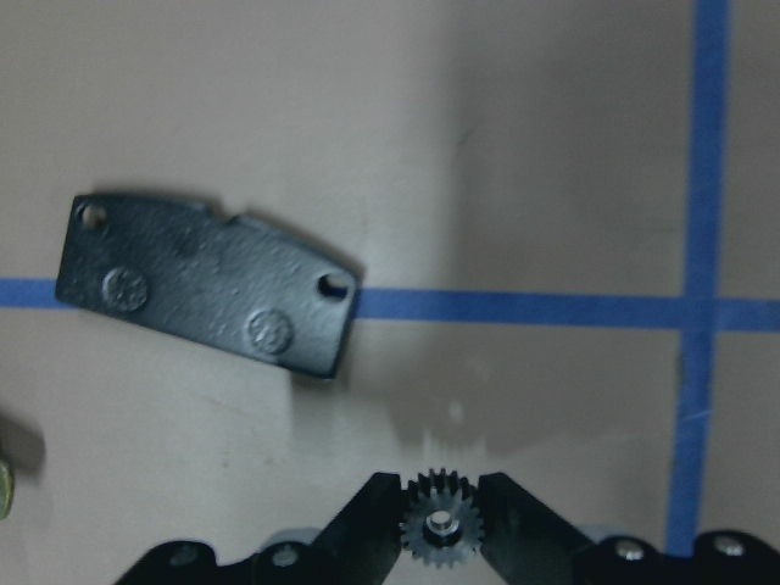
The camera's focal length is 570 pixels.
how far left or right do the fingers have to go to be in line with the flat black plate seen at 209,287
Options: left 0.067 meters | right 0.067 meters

left 0.067 meters

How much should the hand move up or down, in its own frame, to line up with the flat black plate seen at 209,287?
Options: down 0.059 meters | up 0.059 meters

up 0.059 meters

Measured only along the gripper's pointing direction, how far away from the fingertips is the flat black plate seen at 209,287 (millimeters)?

14 millimeters.

